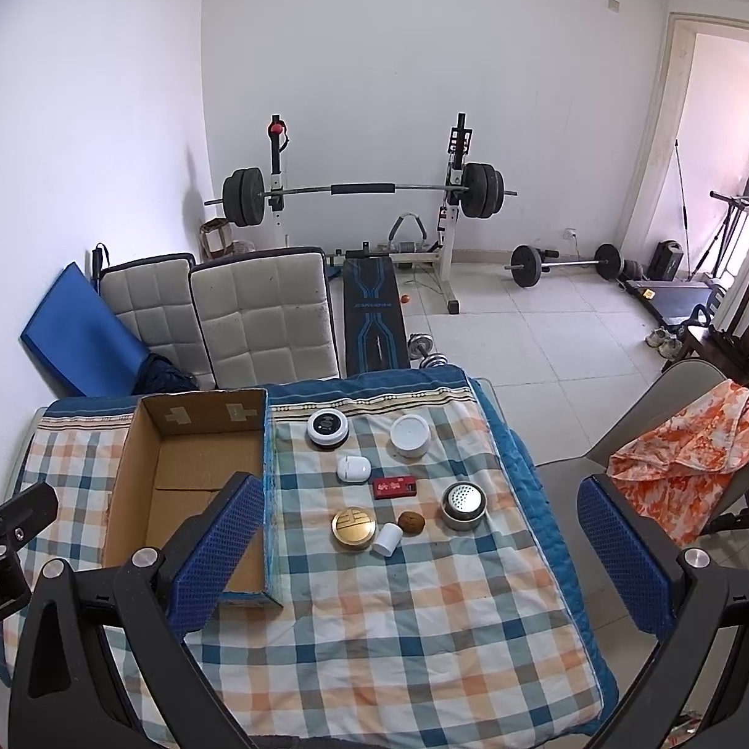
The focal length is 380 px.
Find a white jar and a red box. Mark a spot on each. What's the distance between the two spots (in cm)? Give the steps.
White jar: pixel (409, 437), depth ≈ 64.1 cm
Red box: pixel (395, 488), depth ≈ 59.9 cm
Difference across the image ≈ 8.1 cm
Depth difference = 64.1 - 59.9 = 4.2 cm
Total distance = √(difference across the image² + depth difference²) = √(8.1² + 4.2²) = 9.1 cm
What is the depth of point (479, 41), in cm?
160.3
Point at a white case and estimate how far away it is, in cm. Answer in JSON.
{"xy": [353, 467], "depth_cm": 61.5}
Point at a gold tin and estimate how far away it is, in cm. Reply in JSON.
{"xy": [352, 528], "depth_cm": 52.6}
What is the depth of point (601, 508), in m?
0.097
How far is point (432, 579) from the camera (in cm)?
49.2
